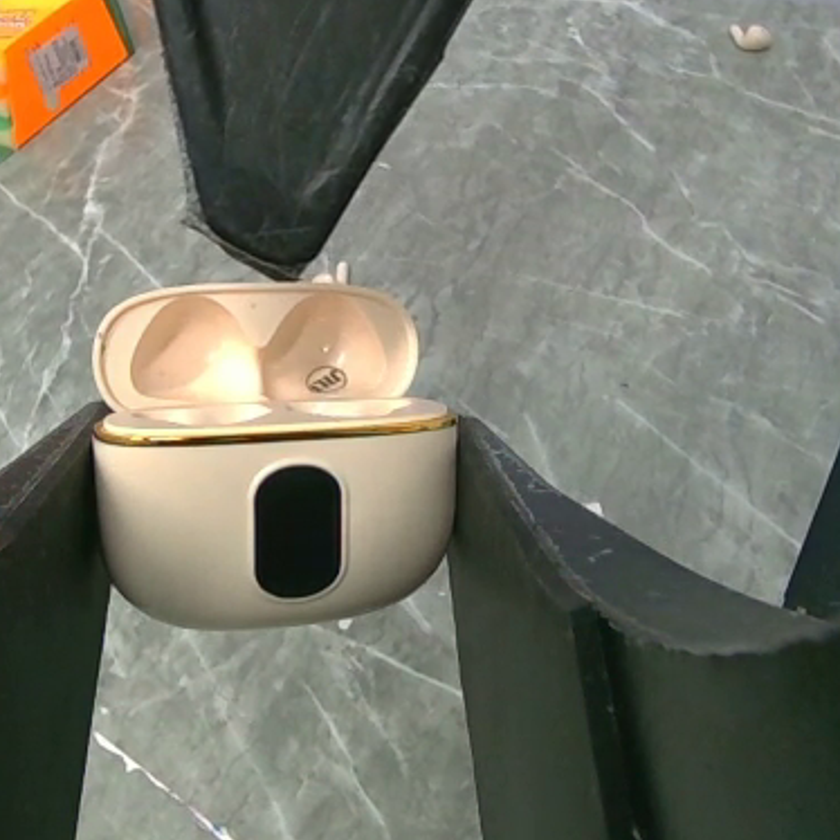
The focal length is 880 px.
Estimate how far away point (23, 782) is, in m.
0.10
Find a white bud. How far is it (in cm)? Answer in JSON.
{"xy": [753, 37], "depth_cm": 55.3}
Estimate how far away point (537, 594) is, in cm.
8.4
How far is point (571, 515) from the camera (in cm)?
9.9
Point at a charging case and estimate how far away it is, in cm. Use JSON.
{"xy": [279, 549], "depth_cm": 11.8}
